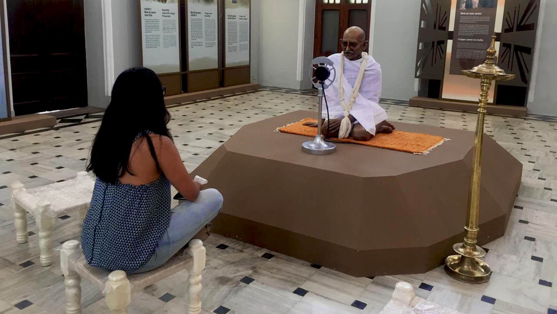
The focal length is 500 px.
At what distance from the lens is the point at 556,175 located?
5.88m

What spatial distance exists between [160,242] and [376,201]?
1562 millimetres

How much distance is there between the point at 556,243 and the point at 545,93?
24.8 ft

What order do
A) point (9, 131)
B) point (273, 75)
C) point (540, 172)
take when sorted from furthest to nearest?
point (273, 75) > point (9, 131) > point (540, 172)

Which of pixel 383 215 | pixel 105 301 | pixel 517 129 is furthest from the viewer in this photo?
pixel 517 129

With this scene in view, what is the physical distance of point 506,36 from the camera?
10141 millimetres

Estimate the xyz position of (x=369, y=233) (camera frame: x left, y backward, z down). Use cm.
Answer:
(-59, -329, 50)

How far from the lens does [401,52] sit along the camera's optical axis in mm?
11805

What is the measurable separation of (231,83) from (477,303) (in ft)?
33.5

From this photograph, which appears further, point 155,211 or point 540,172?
point 540,172

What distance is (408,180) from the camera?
3.51m

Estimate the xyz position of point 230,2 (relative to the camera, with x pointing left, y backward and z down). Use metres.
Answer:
(1.14, -11.95, -3.66)

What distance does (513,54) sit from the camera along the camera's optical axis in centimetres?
1014

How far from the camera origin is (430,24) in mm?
10867

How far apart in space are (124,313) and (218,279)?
96cm

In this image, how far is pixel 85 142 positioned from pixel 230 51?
5.99 metres

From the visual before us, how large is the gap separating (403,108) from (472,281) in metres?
8.05

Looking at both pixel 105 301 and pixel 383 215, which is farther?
pixel 383 215

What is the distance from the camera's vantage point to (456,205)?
12.0ft

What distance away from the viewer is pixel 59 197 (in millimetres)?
3549

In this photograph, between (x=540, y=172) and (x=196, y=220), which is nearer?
(x=196, y=220)

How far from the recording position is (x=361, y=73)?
4.49m

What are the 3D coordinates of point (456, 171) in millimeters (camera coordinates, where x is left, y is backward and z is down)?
(-1369, -3861, 108)
